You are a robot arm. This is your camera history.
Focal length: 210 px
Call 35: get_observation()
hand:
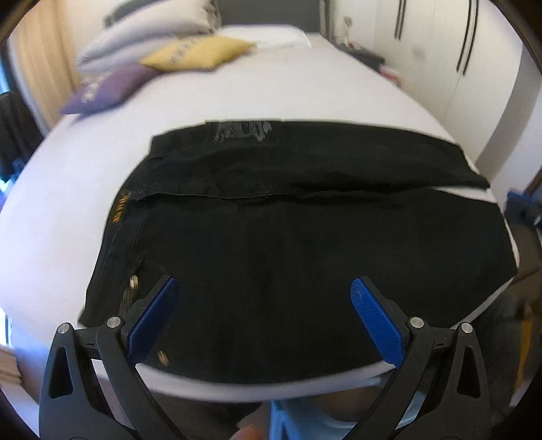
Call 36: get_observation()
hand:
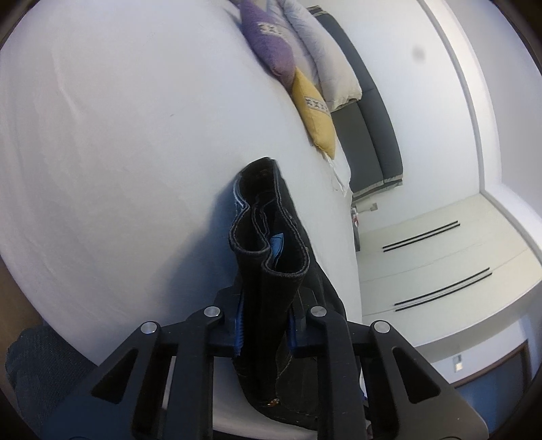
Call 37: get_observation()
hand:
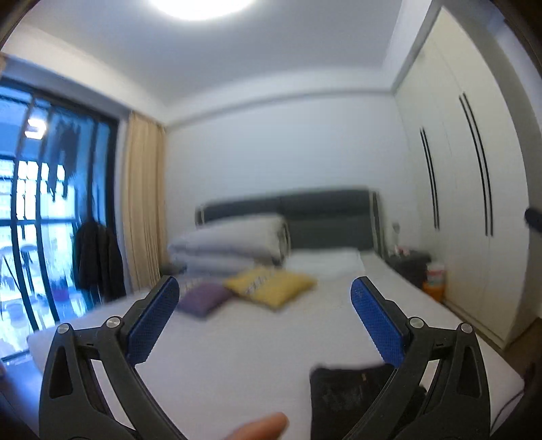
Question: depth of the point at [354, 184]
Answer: 2.259 m.

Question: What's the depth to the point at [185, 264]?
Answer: 1.708 m.

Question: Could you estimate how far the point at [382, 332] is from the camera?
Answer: 0.077 m.

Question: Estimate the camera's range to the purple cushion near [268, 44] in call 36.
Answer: 0.512 m.

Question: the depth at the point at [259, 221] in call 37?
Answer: 1.872 m.

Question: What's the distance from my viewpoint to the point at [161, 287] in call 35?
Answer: 0.090 m.

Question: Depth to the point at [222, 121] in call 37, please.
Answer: 2.614 m.

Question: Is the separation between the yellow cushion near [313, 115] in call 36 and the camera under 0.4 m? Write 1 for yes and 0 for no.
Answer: 0

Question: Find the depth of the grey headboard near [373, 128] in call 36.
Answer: 1.689 m.

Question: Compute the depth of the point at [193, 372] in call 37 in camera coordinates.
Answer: 0.545 m.

